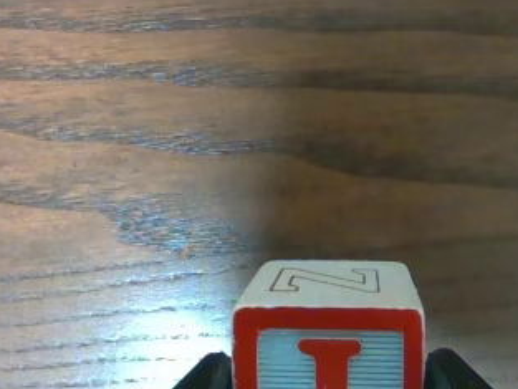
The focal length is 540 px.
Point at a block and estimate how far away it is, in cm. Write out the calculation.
Location: (330, 313)
Edges: (234, 373), (422, 373)
Apparent size = 422 - 234 = 188 px
Physical size ≈ 2.9 cm
Distance = focal length · physical size / apparent size = 540 · 2.9 / 188 = 8.3 cm
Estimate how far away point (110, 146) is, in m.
0.11
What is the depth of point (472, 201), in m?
0.11
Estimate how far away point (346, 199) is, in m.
0.11
